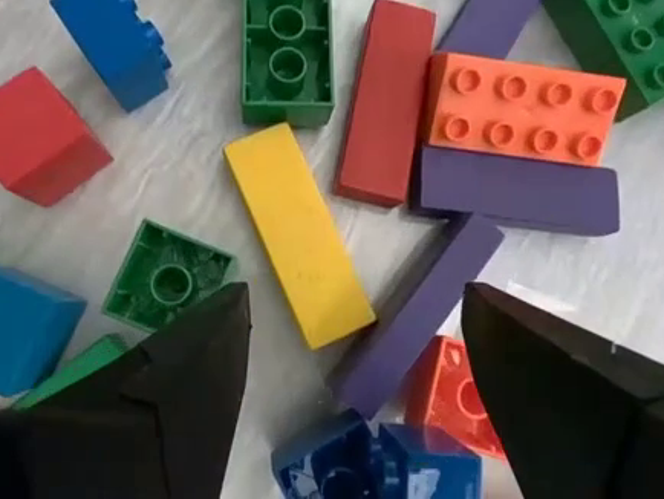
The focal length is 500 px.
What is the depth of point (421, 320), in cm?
16.3
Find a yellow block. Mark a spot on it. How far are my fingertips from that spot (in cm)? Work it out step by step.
Where the fingertips would meet: pixel (352, 310), depth ≈ 10.9 cm
Yellow block: pixel (297, 234), depth ≈ 17.0 cm
Forward = object depth − fingertip depth = 17.0 − 10.9 = 6.1 cm
Right of the fingertips ≈ -1.3 cm
Down from the fingertips ≈ -1.5 cm
Total distance = √(forward² + right² + down²) = √(6.1² + (-1.3)² + (-1.5)²) = 6.4 cm
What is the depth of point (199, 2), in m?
0.20
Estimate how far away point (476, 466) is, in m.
0.13
